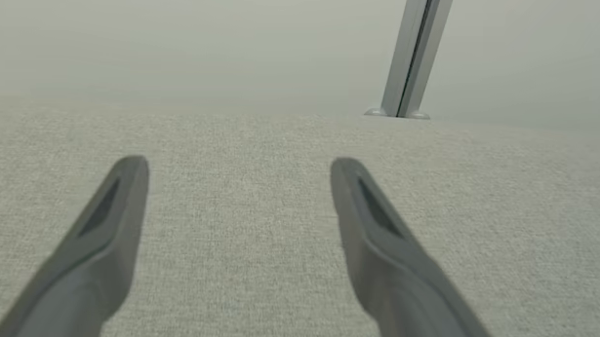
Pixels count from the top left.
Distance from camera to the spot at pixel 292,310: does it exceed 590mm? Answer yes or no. No
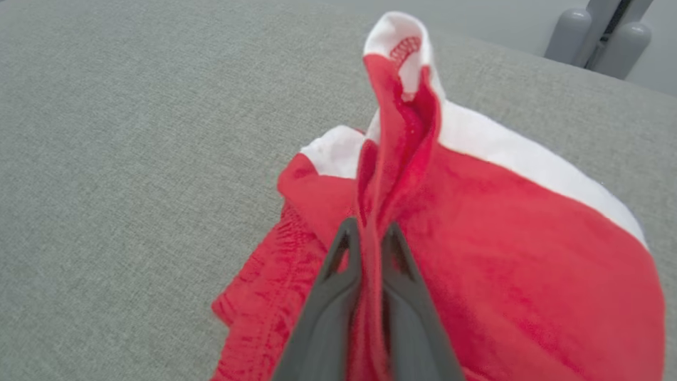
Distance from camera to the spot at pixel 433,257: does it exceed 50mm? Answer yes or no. Yes
